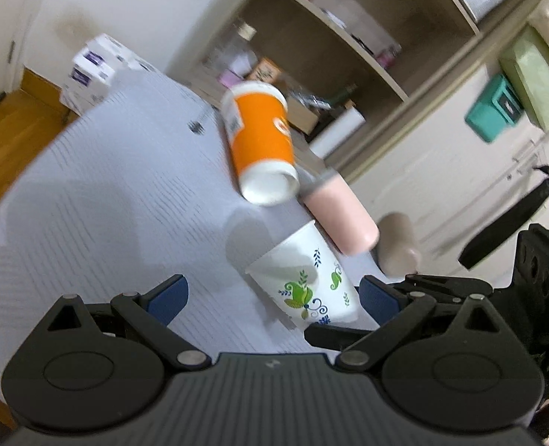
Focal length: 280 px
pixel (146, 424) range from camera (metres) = 0.037
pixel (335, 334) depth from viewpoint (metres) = 0.150
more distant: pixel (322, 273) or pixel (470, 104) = pixel (470, 104)
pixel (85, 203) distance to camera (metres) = 0.162
